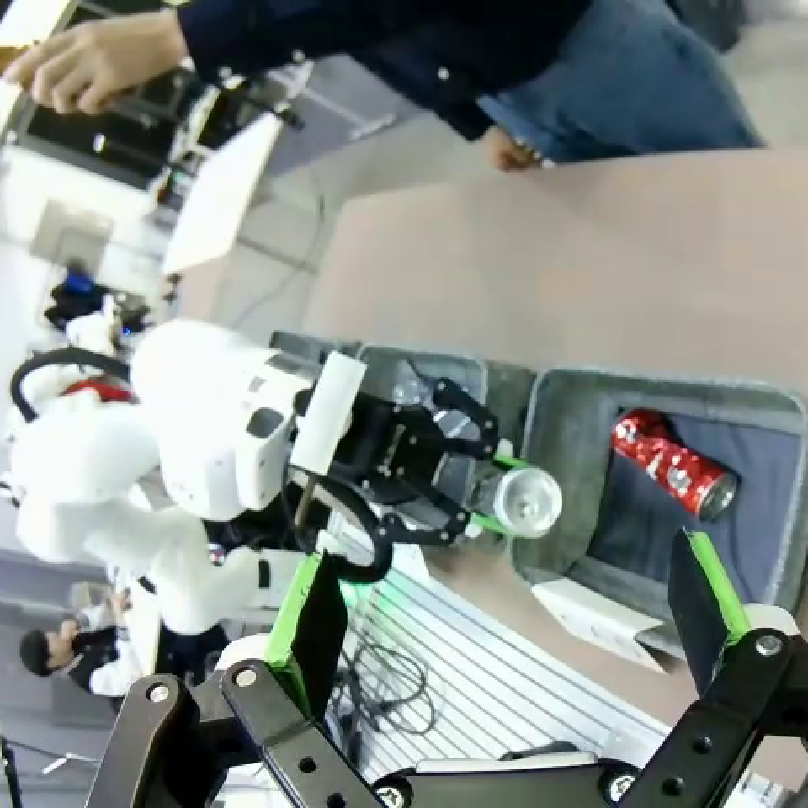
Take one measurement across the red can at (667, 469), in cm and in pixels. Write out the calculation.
Actual size ≈ 4.4 cm
Endpoints: (657, 483), (686, 446)
Size in the image = √((686 − 657)² + (483 − 446)²) = 47 px
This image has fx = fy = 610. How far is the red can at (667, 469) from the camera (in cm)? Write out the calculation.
Depth = focal length × actual size / size in the image = 610 × 4.4 / 47 = 57.1 cm
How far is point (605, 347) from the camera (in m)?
0.691
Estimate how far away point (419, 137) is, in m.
2.902
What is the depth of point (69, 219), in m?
4.704
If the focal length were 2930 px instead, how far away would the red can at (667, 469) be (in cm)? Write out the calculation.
Depth = focal length × actual size / size in the image = 2930 × 4.4 / 47 = 274.3 cm
